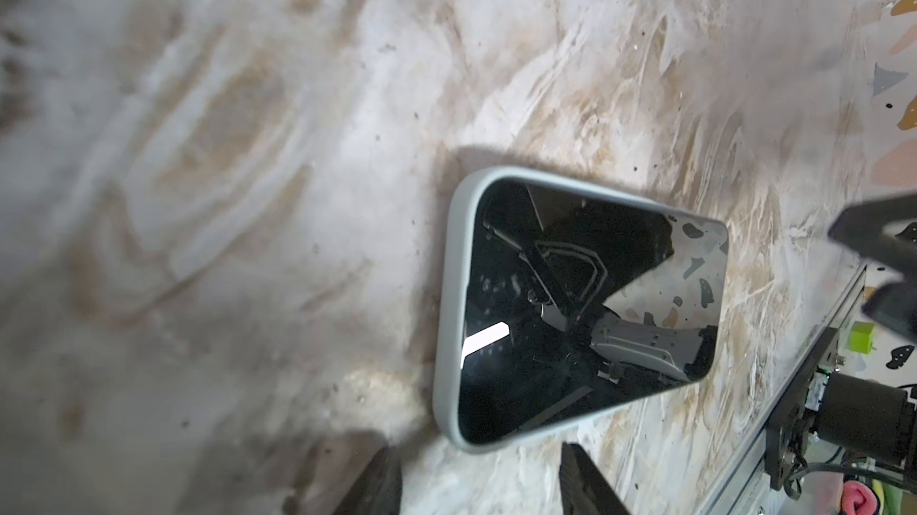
Lining the jaws up with the phone requires a translation of 3.5 centimeters right and 2.8 centimeters up.
Only counting the approach direction, the phone is forward of the fingertip plane by 4.2 centimeters.
